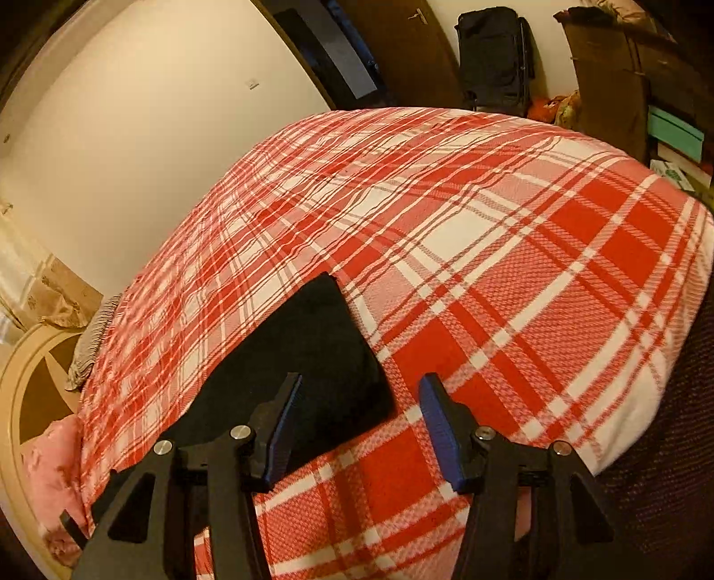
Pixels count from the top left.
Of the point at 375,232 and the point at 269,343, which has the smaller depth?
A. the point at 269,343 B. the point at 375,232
A
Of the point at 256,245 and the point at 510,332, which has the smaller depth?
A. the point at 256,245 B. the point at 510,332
B
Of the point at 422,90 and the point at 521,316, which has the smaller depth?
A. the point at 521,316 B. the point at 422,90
A
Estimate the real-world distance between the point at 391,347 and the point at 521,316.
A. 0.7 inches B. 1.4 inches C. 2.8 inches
C
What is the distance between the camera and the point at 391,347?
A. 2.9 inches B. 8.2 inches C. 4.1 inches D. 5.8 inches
D
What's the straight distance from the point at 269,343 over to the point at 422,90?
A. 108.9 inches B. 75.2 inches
A
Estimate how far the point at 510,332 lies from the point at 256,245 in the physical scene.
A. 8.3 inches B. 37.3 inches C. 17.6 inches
C
